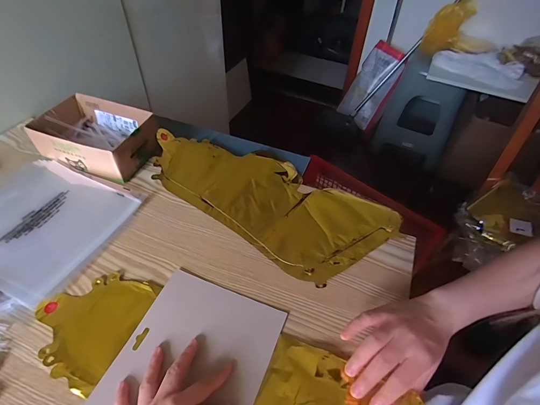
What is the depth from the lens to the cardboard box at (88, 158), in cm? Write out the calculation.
Edges: (33, 119), (155, 153)
Physical size across the view: about 23.0 cm
Size in pixels = sqrt((155 - 33)^2 + (153 - 119)^2) = 127 px
Focal length: about 320 px
Depth = focal length * physical size / size in pixels = 320 * 23.0 / 127 = 58.0 cm
